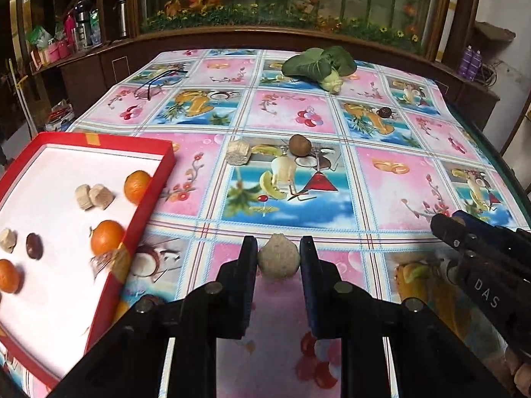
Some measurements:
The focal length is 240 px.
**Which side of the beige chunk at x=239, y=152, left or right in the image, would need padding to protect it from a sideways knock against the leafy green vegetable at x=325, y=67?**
right

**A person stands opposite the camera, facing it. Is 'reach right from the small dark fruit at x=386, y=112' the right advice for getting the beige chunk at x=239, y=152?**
yes

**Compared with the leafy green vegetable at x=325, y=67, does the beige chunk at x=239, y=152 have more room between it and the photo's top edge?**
yes

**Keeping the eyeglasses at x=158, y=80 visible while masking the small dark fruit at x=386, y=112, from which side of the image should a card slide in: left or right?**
right

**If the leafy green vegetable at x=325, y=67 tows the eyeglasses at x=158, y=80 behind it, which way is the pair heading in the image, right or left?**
right

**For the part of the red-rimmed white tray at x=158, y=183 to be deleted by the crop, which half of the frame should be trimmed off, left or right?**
left

